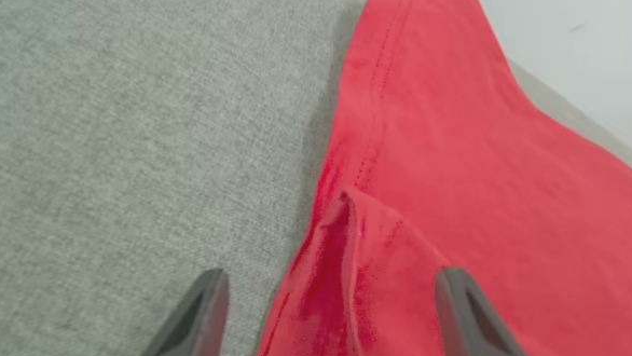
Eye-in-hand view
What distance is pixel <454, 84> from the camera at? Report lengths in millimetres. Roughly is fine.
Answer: 247 mm or so.
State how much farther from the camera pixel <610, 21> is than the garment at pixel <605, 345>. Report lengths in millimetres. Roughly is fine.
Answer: 295 mm, approximately.
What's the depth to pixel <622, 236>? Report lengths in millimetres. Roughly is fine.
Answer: Depth: 254 mm.
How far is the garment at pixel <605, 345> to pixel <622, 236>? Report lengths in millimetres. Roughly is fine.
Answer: Approximately 77 mm.
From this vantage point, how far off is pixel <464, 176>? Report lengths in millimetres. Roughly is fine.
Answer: About 214 mm.
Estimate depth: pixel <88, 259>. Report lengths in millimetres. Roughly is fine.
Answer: Somewhere near 121 mm.
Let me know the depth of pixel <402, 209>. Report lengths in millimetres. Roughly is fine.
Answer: It's 180 mm away.
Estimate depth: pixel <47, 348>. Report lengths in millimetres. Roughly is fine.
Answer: 106 mm or so.
